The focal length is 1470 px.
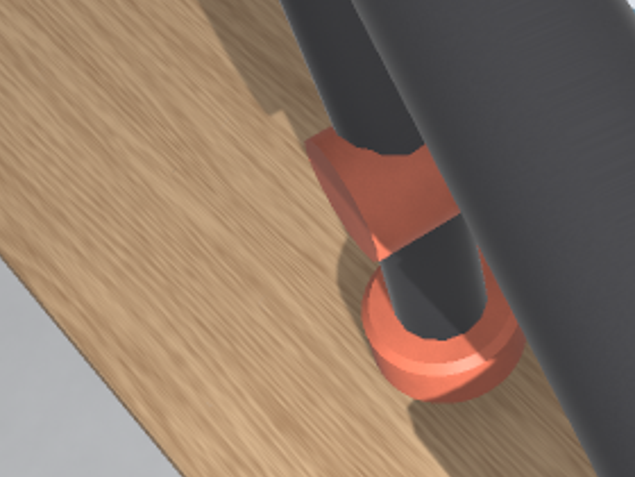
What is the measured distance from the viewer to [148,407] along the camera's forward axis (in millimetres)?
723

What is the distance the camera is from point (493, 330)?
66.8 centimetres

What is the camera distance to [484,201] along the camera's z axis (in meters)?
0.24

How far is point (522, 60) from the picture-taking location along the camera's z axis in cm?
23.8

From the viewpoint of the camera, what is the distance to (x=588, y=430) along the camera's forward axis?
0.750 feet

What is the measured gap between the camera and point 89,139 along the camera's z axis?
825 mm

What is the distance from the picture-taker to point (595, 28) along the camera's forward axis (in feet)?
0.79
